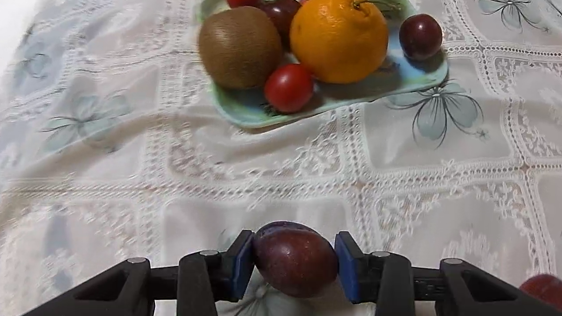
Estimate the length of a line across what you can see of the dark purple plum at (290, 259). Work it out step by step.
Real span ~ 3.0 cm
Endpoints: (265, 280), (321, 235)
Span in the image = sqrt((321 - 265)**2 + (280 - 235)**2) = 72 px
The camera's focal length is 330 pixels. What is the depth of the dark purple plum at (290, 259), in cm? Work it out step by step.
Distance = focal length * real span / span in the image = 330 * 3.0 / 72 = 13.8 cm
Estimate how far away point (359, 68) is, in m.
0.213
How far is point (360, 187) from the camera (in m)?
0.208
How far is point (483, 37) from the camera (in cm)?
26.0
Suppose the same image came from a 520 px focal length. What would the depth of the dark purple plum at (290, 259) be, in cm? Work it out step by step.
Distance = focal length * real span / span in the image = 520 * 3.0 / 72 = 21.7 cm
